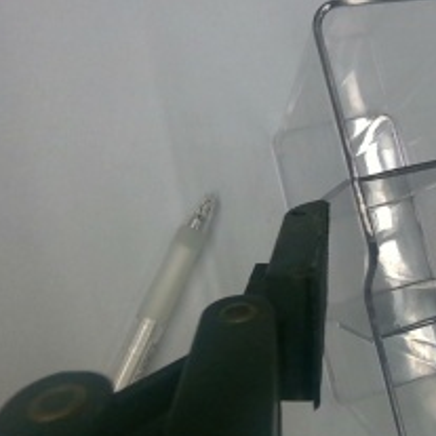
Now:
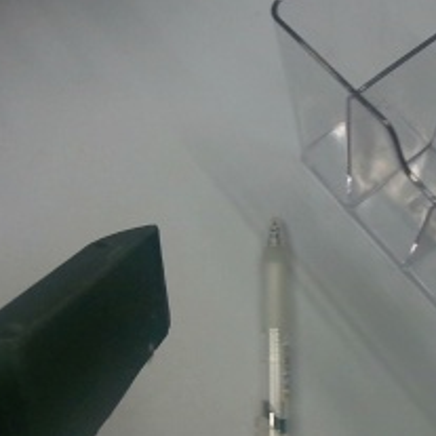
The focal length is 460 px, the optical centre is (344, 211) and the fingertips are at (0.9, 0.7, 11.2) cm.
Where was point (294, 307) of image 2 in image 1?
[184, 302]
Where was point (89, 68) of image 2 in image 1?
out of view
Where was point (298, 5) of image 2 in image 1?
[348, 17]
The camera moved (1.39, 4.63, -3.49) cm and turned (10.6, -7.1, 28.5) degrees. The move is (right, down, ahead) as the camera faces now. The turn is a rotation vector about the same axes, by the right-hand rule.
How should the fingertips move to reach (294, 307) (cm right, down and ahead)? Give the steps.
Same point in image 1: (184, 302)
Lens distortion: small
Without the rotation = (184, 302) rotated by (-10.6, 7.1, -28.5) degrees = (320, 443)
Shift in y = 443 - 307 = 136 px
Pixels from centre = 443 - 211 = 232 px
Depth = (focal length × move down - pixels from centre × move ahead) / shift = (460 × 4.63 - 232 × (-3.49)) / 136 = (2129.8 - (-809.68)) / 136 = 2939.48 / 136 = 21.6 cm
Right of the camera = (x - centre x) × depth / focal length = (294 - 344) × 21.6 / 460 = -2.3 cm
Down from the camera = (y - centre y) × depth / focal length = (307 - 211) × 21.6 / 460 = 4.5 cm
From the fingertips = (right, down, depth) - fingertips = (-2.3, 4.5, 21.6) - (0.9, 0.7, 11.2) = (-3.2, 3.8, 10.4) cm
Between the fingers? no
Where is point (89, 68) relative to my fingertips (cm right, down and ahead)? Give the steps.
Same point in image 1: out of view, so can't triangulate
Depth ≈ 27.3 cm
Right of the camera ≈ -15.3 cm
Down from the camera ≈ -8.6 cm
From the fingertips = (right, down, depth) - fingertips = (-15.3, -8.6, 27.3) - (0.9, 0.7, 11.2) = (-16.2, -9.3, 16.1) cm
Between the fingers? no
